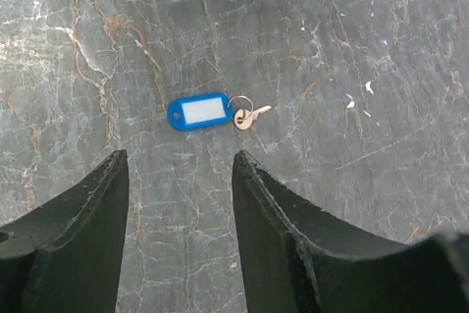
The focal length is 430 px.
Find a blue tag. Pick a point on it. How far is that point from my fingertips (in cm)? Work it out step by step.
Where the fingertips would meet: pixel (179, 158), depth ≈ 15.0 cm
Blue tag: pixel (199, 111), depth ≈ 28.9 cm
Ahead = object depth - fingertip depth = 28.9 - 15.0 = 13.9 cm
Right of the fingertips ≈ 1.2 cm
Down from the fingertips ≈ -1.6 cm
Distance = √(ahead² + right² + down²) = √(13.9² + 1.2² + (-1.6)²) = 14.0 cm
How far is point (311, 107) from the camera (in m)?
0.326
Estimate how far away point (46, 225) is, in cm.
8.2
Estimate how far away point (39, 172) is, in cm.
25.2
